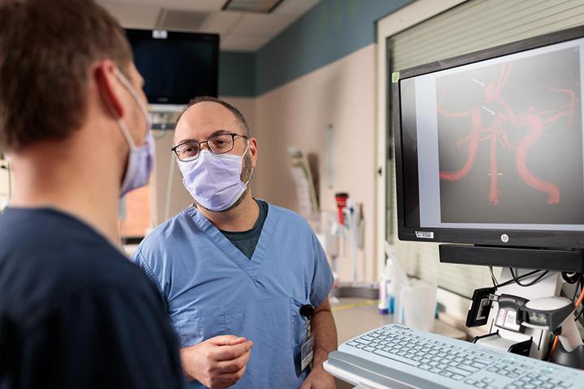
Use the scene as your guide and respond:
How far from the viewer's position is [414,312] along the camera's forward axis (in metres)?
1.72

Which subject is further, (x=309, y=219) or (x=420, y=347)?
(x=309, y=219)

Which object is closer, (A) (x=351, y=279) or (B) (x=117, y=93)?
(B) (x=117, y=93)

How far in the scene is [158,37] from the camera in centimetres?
299

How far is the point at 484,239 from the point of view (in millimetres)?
1118

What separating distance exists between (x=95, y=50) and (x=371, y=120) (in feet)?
6.40

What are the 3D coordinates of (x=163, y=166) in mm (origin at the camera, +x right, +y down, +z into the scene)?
(-821, -179, 3420)

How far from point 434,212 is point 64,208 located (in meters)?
0.84

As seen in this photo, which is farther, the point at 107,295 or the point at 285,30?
the point at 285,30

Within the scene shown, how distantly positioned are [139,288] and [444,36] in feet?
5.56

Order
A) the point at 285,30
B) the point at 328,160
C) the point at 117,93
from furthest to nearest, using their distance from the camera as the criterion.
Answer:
the point at 285,30 > the point at 328,160 > the point at 117,93

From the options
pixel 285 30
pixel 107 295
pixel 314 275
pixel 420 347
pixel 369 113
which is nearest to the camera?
pixel 107 295

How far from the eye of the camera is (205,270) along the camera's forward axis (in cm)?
130

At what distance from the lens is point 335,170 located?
2881 millimetres

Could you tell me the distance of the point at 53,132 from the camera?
0.58 m

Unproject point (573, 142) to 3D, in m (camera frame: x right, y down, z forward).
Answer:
(0.52, -0.10, 0.99)

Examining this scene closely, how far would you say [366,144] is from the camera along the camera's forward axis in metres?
2.52

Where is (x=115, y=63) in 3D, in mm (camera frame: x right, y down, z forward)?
(-214, -159, 648)

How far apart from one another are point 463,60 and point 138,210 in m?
5.21

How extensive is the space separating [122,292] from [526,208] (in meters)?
0.83

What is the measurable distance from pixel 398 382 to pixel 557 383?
0.84 ft

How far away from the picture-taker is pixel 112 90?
2.05 ft

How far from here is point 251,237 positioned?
140 centimetres
